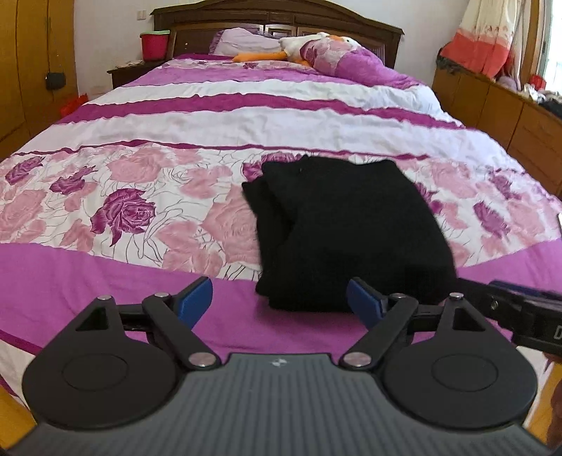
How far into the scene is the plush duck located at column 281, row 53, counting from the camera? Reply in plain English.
From the lens, the plush duck located at column 281, row 53 is about 1437 mm away.
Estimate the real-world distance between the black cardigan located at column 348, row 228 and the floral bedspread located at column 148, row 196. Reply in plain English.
The straight-line distance between the black cardigan located at column 348, row 228 and the floral bedspread located at column 148, row 196 is 253 mm.
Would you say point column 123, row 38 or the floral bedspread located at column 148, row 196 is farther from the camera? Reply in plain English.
Of point column 123, row 38 and the floral bedspread located at column 148, row 196, the one sitting further away is point column 123, row 38.
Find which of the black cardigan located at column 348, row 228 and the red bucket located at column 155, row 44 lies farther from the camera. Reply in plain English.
Of the black cardigan located at column 348, row 228 and the red bucket located at column 155, row 44, the one farther from the camera is the red bucket.
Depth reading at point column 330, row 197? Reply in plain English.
The camera depth at point column 330, row 197 is 265 mm.
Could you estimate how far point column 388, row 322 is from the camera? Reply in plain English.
The range from the camera to point column 388, row 322 is 76 mm.
